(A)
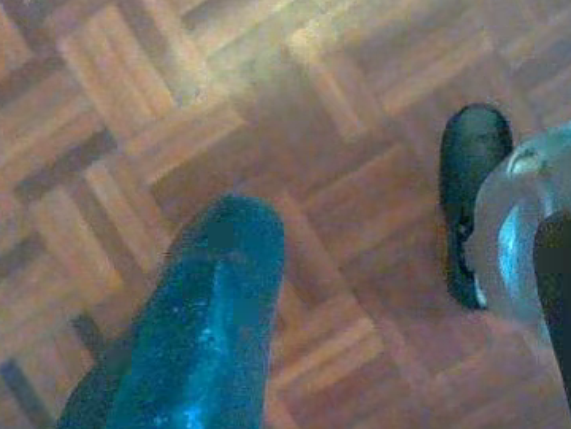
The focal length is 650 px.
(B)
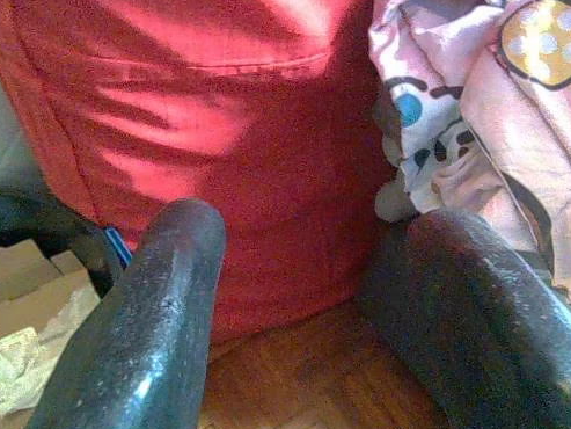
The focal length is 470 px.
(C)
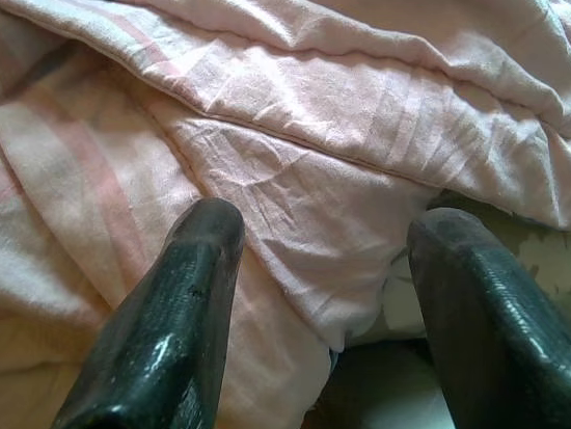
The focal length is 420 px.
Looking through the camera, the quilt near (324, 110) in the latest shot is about 169mm away.
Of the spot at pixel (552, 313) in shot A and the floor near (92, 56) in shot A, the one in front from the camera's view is the spot at pixel (552, 313) in shot A.
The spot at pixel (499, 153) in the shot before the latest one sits 334mm from the camera.
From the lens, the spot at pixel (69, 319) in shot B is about 516mm away.
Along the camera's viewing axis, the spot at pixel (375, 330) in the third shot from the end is 658mm out.
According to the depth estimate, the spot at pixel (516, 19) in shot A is 596mm from the camera.
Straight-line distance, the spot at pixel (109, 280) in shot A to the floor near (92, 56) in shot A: 232mm.
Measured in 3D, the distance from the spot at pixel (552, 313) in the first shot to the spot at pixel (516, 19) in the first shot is 571mm.
